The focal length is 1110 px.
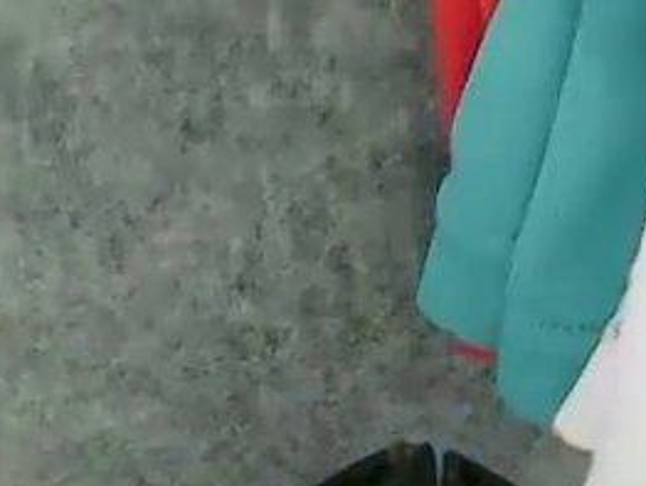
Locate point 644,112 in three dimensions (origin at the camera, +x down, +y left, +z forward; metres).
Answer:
(-0.020, -0.048, 0.164)

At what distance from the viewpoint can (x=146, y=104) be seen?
0.700 ft

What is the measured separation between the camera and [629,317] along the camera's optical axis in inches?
6.56

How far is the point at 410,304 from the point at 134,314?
0.055 m

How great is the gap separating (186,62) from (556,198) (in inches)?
2.92

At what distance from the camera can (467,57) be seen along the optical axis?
190mm

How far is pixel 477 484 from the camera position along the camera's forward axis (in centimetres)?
12.3

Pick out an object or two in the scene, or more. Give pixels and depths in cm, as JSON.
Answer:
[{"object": "teal shirt", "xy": [620, 28], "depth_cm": 16.1}]

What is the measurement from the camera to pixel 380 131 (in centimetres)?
20.8

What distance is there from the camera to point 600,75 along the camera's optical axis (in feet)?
0.542

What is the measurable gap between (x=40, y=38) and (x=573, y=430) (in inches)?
4.62

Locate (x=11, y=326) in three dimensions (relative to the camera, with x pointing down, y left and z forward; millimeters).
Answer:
(17, 61, 235)

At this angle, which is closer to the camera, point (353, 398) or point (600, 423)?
point (600, 423)

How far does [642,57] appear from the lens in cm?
16.1

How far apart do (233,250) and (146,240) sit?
17mm

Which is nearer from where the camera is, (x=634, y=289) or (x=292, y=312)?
(x=634, y=289)

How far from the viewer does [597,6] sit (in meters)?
0.161
